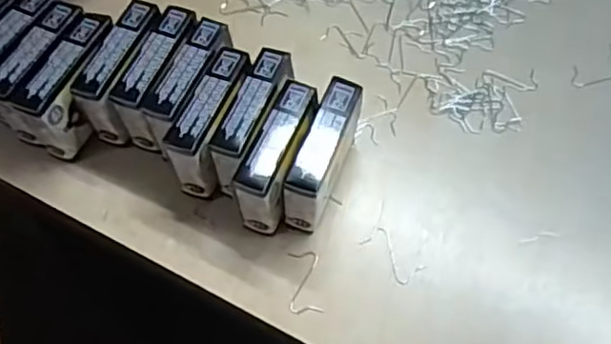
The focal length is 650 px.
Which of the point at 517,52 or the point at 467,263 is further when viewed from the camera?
the point at 517,52

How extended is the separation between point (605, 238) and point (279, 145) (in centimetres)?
19.5

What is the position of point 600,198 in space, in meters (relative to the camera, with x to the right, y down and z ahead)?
(0.176, 0.016, 0.381)

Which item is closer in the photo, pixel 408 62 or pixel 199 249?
pixel 199 249

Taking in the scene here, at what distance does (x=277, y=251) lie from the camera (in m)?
0.373

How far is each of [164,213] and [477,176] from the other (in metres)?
0.190

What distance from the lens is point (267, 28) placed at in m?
0.452

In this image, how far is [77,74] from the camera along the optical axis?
14.50 inches

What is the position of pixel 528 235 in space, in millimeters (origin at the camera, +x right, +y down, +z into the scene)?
(129, 37, 372)

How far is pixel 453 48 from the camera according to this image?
0.440 m

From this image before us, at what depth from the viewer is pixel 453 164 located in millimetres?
397

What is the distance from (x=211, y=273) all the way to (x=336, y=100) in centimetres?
11.9

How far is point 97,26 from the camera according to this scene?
38.5cm

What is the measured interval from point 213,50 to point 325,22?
11.0 cm

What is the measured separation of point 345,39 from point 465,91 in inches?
3.52

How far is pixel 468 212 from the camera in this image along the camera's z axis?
0.380 metres

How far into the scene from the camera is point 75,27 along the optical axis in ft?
1.259

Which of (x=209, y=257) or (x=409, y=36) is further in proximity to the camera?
(x=409, y=36)

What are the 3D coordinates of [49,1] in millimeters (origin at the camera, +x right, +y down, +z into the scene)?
(-156, -104, 396)

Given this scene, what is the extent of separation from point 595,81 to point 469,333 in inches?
7.68

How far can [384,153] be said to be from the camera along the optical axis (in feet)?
1.317
